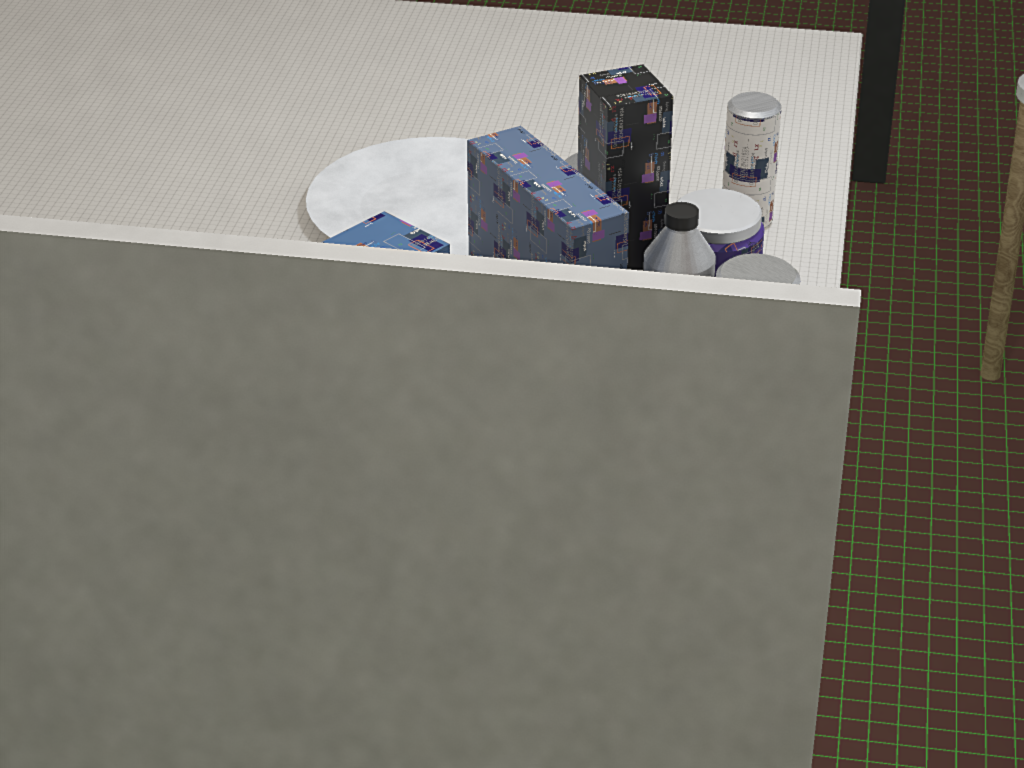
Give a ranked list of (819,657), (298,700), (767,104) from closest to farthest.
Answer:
(819,657), (298,700), (767,104)

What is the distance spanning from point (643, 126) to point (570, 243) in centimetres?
16.3

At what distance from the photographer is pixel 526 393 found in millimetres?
1399

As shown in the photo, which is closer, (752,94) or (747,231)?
(747,231)

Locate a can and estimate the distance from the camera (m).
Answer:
(753, 148), 2.109 m

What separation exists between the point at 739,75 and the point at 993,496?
28.58 inches

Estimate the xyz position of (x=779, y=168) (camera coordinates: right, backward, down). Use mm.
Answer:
(283, -2276, -228)

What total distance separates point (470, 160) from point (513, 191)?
0.080 metres

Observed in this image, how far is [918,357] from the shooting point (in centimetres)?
310.2

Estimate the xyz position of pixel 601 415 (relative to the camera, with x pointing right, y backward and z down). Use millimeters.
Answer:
(58, -1399, 20)

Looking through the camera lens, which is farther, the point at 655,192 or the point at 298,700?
the point at 655,192

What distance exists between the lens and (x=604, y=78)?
1992mm

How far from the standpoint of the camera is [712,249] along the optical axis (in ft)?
6.472

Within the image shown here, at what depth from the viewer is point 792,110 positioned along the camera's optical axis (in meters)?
2.386

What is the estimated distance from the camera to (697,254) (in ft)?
6.215

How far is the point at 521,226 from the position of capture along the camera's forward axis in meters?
1.952

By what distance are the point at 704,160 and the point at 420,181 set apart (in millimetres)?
305

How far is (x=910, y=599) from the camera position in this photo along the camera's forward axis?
104.63 inches
